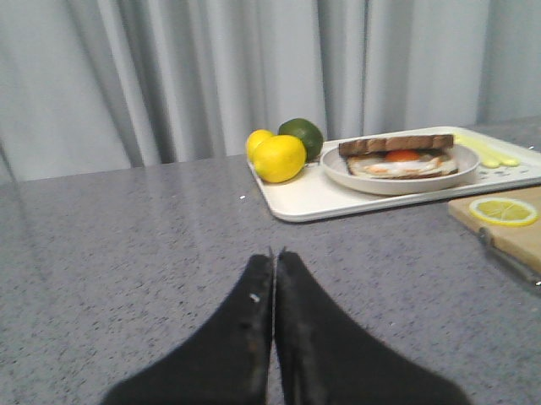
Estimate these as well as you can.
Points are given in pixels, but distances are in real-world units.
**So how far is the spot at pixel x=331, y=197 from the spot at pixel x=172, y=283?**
23.2 cm

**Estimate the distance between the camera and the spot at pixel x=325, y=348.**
7.0 cm

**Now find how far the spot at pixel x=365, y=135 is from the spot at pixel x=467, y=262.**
45.0 cm

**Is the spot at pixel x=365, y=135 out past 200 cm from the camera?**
no

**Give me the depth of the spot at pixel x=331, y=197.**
51.8 cm

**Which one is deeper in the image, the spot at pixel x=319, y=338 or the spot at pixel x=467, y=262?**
the spot at pixel x=467, y=262

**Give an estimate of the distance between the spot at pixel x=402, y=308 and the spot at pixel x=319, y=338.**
26.0 cm

